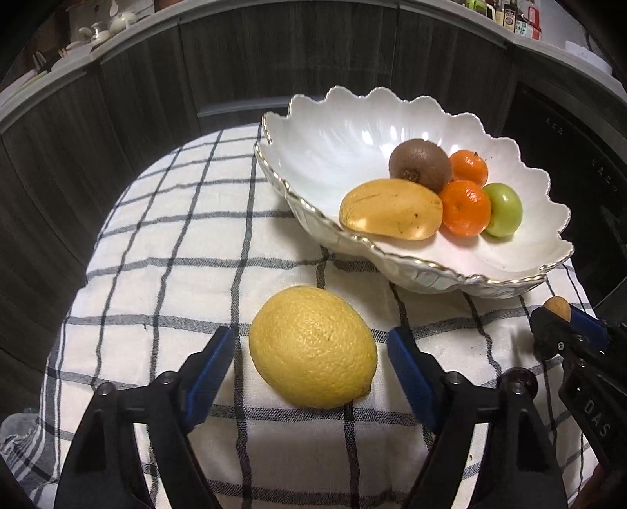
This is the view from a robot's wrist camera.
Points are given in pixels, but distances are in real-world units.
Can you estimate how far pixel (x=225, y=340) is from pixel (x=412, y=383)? approx 82 mm
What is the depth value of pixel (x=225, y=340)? Roughly 101 mm.
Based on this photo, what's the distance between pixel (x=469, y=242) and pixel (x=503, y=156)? They're about 146 mm apart.
